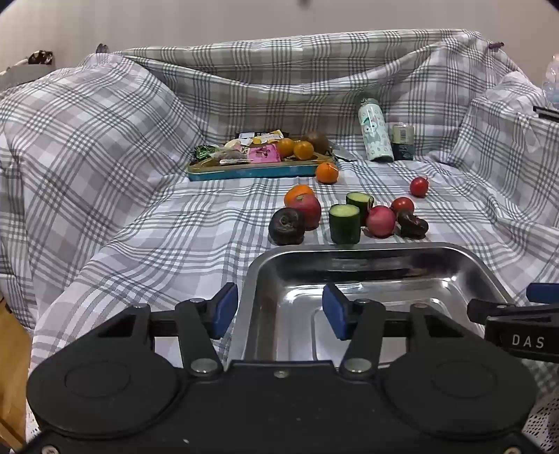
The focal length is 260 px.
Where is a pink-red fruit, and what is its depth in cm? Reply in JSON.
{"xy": [380, 220], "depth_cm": 29.6}
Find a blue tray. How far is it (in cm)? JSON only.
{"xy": [252, 171], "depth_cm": 48.6}
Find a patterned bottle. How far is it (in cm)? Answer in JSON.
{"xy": [374, 131], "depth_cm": 56.8}
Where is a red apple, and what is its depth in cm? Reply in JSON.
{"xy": [308, 209], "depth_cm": 31.4}
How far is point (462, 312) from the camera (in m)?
0.211
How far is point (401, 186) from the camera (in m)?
0.445
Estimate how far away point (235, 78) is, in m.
0.598
